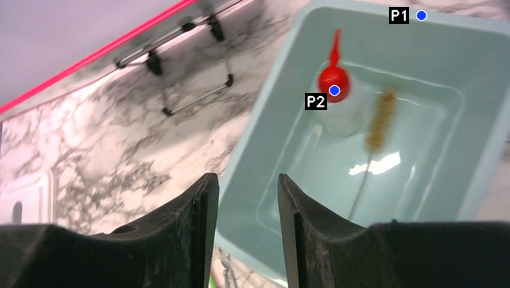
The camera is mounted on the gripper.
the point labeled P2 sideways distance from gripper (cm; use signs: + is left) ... -8
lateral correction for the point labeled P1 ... right
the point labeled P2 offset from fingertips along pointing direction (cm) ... 13
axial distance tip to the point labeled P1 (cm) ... 16
